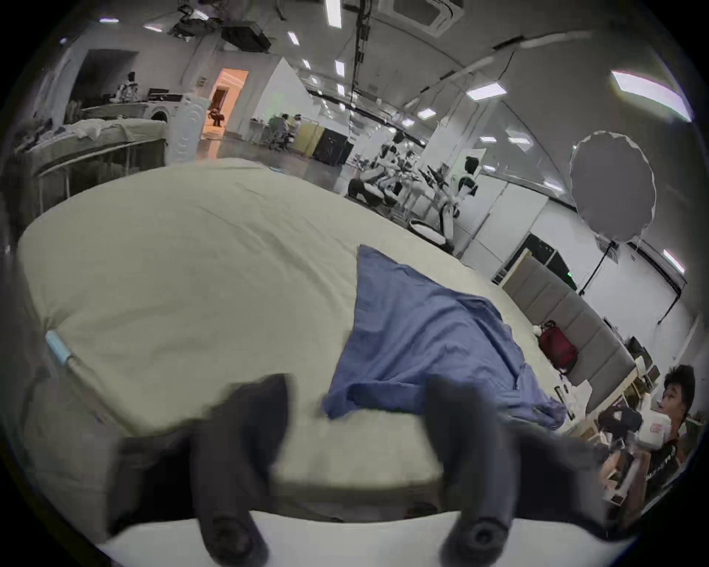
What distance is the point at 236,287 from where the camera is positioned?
25.5 cm

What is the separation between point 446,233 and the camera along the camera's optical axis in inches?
106.02

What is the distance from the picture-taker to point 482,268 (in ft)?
9.54

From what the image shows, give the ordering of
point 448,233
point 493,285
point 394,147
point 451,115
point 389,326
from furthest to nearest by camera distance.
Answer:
point 451,115 > point 394,147 > point 448,233 > point 493,285 > point 389,326

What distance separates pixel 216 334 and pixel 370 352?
194mm

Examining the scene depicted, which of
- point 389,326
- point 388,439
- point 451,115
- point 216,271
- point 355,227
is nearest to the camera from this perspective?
point 388,439

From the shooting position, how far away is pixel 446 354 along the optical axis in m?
0.34

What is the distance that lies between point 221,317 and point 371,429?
0.21 m

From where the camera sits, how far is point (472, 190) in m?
2.28

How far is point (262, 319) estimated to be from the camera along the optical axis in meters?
0.24

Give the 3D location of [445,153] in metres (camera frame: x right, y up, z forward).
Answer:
(2.577, 3.734, 4.878)

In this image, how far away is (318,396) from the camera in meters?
0.19

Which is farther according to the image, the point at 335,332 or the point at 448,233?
the point at 448,233

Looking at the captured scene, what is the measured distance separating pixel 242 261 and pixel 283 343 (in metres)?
0.16

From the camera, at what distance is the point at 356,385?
0.705 feet

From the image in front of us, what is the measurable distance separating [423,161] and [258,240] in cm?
622.5

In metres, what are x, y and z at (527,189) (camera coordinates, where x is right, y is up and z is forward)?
(2.668, 1.464, 2.297)

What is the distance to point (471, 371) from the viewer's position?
326 mm

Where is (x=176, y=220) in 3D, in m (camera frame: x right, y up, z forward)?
(-0.335, 0.119, 0.290)

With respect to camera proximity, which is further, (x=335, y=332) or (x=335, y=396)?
(x=335, y=332)

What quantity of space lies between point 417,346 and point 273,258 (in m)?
0.29

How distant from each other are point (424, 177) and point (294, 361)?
309.0cm

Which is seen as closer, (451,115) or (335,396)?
(335,396)
